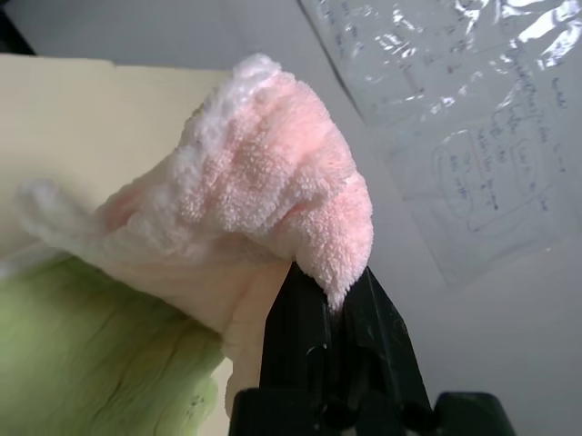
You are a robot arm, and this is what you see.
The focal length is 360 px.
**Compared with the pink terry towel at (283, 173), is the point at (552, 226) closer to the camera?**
no

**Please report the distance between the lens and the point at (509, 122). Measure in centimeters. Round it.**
121

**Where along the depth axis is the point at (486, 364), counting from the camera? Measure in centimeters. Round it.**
156

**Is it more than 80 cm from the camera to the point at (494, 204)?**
yes

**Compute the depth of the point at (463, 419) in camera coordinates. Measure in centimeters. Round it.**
6

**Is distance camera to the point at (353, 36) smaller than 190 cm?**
yes

